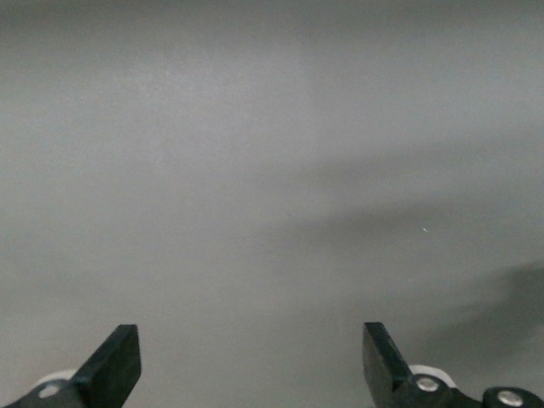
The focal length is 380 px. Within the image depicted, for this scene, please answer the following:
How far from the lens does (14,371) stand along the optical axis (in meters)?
0.587

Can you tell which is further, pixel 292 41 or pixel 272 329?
pixel 272 329

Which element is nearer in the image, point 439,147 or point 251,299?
point 439,147

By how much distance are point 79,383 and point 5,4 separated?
1.741 feet

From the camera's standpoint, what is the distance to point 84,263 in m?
0.544

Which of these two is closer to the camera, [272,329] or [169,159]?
[169,159]

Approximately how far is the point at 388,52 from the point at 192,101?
256 millimetres

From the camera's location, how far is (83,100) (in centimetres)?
49.2

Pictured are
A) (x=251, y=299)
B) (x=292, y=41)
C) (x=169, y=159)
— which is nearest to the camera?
(x=292, y=41)

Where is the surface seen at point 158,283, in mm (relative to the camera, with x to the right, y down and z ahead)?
(-163, 114, 551)

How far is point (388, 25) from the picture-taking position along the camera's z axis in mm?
469

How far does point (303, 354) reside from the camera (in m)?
0.579

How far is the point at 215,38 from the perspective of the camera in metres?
0.474

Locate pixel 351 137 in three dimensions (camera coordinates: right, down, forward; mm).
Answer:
(105, -87, 502)

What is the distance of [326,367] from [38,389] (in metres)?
0.537

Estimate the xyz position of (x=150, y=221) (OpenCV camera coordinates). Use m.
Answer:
(-0.167, 0.025, 0.530)

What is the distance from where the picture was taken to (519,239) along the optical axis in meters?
0.534

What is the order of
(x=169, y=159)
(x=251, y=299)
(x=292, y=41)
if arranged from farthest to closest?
(x=251, y=299)
(x=169, y=159)
(x=292, y=41)

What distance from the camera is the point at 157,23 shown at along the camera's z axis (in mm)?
470

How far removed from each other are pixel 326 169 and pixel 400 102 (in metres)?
0.128

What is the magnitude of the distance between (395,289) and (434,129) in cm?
23.2

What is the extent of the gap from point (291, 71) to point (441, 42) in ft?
0.628

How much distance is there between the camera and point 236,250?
53.9 centimetres
